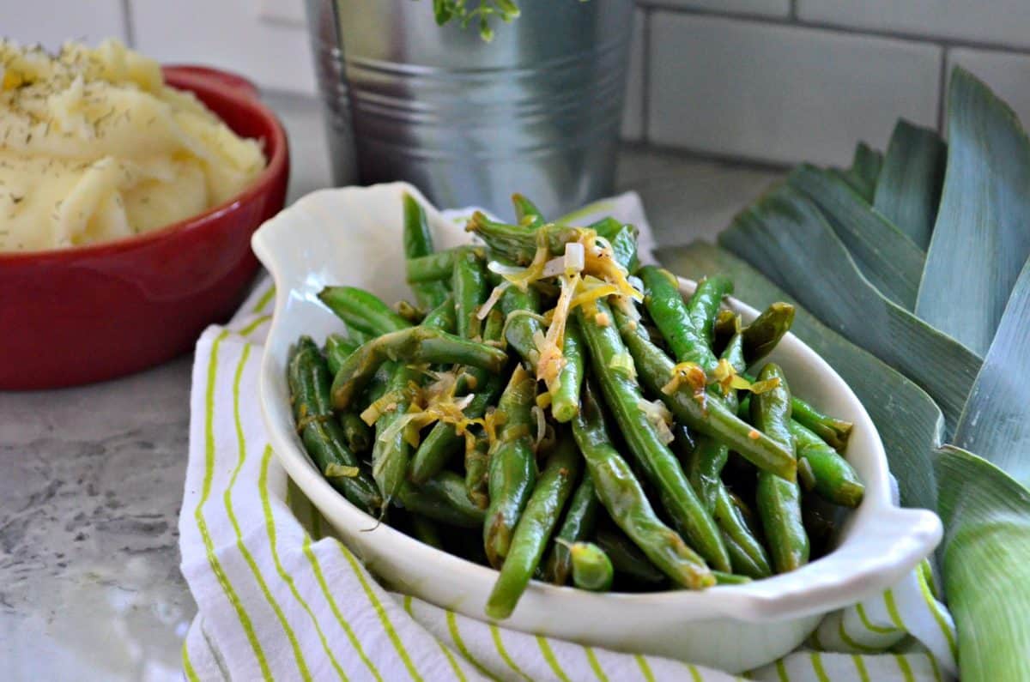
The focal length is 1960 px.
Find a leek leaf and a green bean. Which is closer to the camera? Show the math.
Leek leaf: pixel (850, 362), depth ≈ 69.4 cm
Green bean: pixel (648, 439), depth ≈ 58.8 cm
Comparison: 58.8 < 69.4
Answer: green bean
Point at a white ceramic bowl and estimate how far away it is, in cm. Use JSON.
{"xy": [567, 611], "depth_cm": 56.2}
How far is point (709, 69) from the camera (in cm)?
93.7
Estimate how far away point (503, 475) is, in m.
0.58
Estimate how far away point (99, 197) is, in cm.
73.6
